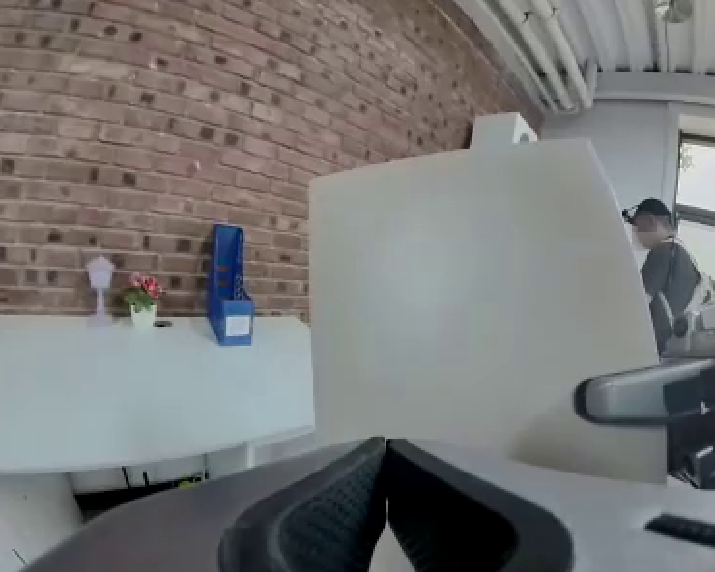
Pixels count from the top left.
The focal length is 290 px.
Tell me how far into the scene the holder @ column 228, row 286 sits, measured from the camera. Maybe 0.900 m.
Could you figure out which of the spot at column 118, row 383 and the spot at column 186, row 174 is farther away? The more distant is the spot at column 186, row 174.
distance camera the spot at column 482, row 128 It's about 1.400 m away.
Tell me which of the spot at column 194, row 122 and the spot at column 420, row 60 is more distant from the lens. Probably the spot at column 420, row 60.
